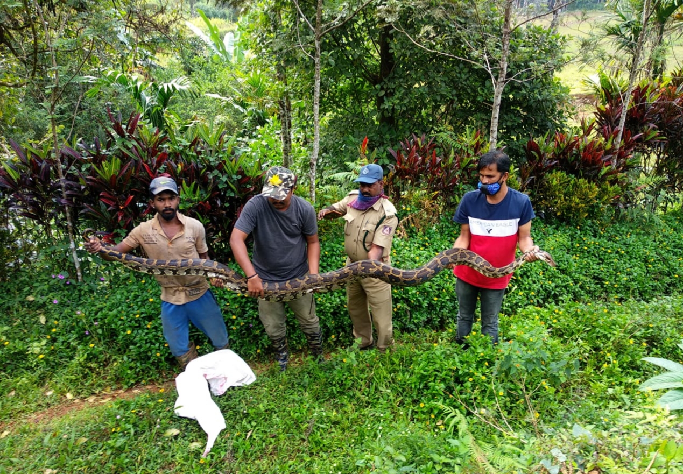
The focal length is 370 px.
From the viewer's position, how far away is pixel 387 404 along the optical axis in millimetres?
3662

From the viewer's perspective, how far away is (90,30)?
430 centimetres

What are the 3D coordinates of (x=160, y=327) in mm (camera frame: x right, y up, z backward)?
(-2174, -1090, -4438)

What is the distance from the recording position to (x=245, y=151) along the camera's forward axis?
553 centimetres

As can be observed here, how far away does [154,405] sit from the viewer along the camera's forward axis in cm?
367

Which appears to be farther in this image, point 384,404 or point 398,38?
point 398,38

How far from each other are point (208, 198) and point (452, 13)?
611 centimetres

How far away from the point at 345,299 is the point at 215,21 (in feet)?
179

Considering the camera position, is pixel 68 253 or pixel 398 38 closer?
pixel 68 253

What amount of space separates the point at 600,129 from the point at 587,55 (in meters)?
2.57

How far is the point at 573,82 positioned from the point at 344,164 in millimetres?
30752

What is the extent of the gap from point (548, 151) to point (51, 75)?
28.3 ft

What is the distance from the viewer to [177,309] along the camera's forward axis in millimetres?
3857

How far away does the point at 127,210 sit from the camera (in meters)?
4.68

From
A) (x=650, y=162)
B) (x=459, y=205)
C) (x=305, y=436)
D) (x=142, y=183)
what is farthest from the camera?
(x=650, y=162)

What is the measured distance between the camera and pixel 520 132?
8.73 metres

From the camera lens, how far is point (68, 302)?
15.4ft

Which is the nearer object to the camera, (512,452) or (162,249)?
(512,452)

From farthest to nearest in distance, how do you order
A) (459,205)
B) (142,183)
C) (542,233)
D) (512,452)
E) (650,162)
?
(650,162), (542,233), (142,183), (459,205), (512,452)

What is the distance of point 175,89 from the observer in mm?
9500

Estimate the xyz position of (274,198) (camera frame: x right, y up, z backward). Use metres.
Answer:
(-0.64, 0.37, -3.54)

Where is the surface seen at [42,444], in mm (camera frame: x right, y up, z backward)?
(-2649, -1843, -3283)

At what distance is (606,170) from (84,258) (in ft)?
30.1
